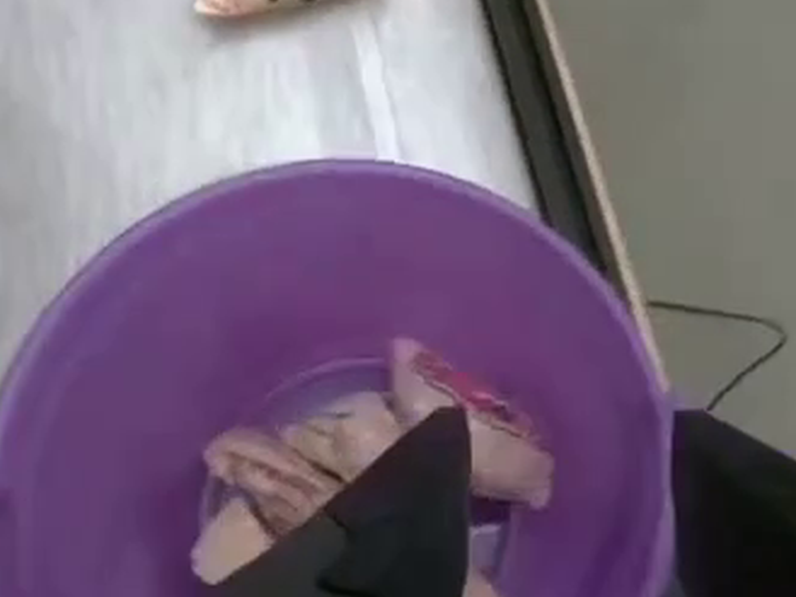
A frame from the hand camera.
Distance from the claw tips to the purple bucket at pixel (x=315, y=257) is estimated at 12.9 centimetres.
